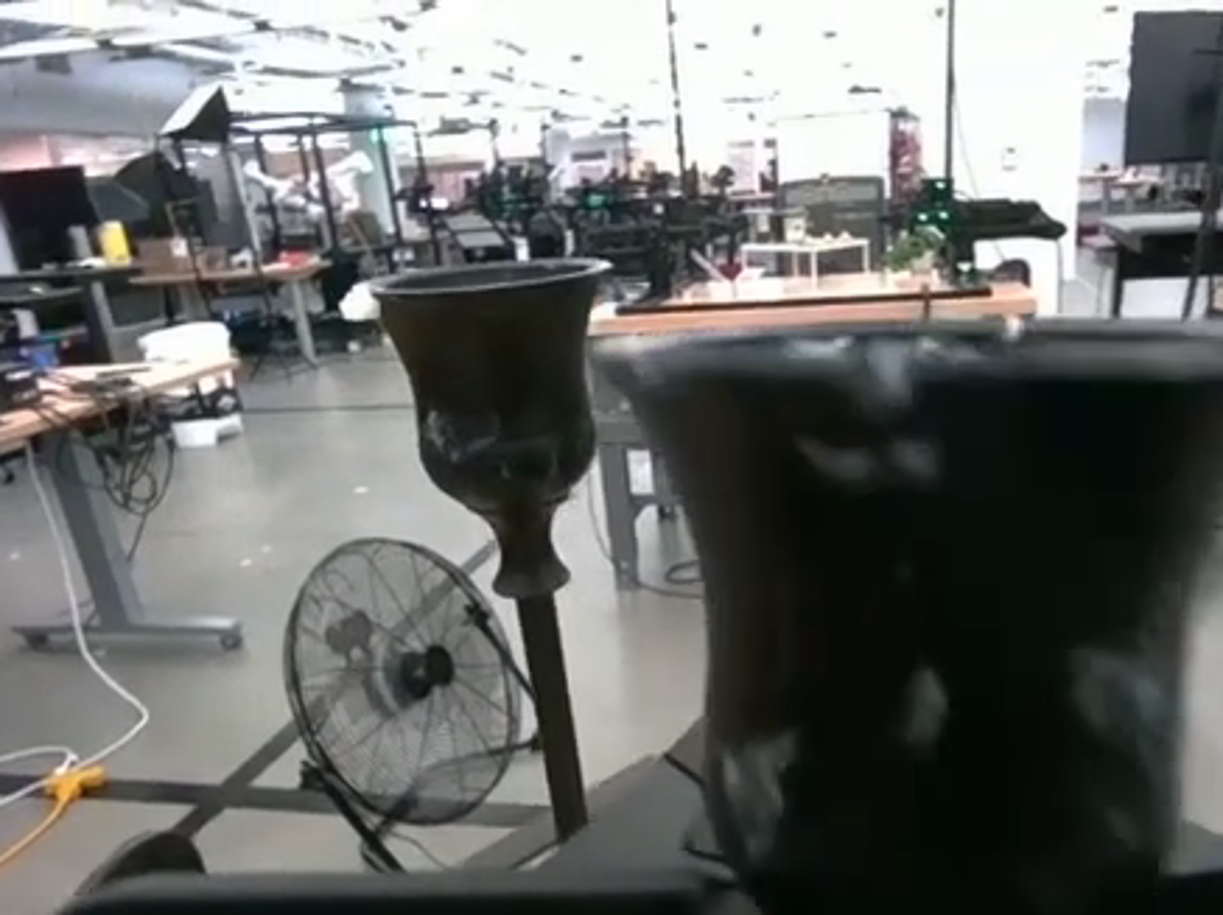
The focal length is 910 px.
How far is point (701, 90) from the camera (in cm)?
489.9
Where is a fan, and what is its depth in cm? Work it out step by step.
Position in the image: (407, 684)
Opposite edges: (309, 580), (481, 801)
Size in pixels = sqrt((481 - 309)^2 + (801 - 580)^2) = 280 px
True size ≈ 50.1 cm
Distance from the camera = focal length * true size / size in pixels = 910 * 50.1 / 280 = 162.8 cm
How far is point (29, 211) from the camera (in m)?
4.45
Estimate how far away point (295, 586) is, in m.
2.91
